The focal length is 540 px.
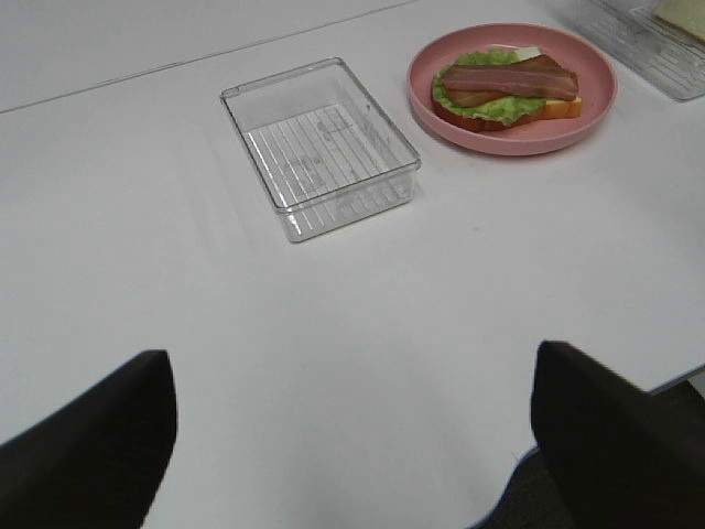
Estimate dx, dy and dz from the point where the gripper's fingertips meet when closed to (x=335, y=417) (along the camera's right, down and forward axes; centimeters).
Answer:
(-1.0, 8.9, 25.1)

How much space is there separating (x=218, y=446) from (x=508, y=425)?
192mm

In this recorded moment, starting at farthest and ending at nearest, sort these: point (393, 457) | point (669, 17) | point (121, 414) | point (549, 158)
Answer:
point (669, 17) → point (549, 158) → point (393, 457) → point (121, 414)

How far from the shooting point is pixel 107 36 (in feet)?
2.421

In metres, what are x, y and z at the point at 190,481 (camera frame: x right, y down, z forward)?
(-0.103, 0.154, 0.350)

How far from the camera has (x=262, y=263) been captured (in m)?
0.465

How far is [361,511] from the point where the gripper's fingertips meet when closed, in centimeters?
24.9

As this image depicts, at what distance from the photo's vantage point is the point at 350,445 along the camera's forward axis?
0.358m

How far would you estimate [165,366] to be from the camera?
0.377 ft

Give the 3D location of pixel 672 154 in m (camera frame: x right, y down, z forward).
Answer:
(0.304, -0.081, 0.519)

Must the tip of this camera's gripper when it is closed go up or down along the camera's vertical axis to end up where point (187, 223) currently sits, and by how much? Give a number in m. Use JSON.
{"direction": "up", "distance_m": 0.048}

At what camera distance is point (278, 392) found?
386 millimetres

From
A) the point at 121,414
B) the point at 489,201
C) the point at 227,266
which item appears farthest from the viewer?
the point at 489,201

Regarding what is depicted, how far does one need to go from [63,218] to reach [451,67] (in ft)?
1.361

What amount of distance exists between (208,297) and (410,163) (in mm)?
202

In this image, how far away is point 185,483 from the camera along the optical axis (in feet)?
1.147

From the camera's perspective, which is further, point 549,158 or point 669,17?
point 669,17

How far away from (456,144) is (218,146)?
24.7 centimetres

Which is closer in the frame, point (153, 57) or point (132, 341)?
point (132, 341)

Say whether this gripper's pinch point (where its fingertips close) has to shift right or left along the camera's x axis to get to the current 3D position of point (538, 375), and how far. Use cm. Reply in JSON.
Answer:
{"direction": "right", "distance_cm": 4.0}

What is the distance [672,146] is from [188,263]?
0.465 m

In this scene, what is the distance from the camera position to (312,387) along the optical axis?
15.23 inches

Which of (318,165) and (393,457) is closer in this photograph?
(393,457)

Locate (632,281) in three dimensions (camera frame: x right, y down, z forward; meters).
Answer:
(0.221, 0.032, 0.429)

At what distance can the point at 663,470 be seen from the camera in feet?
0.248

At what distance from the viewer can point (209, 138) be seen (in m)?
0.582

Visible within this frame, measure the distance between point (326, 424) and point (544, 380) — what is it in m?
0.278
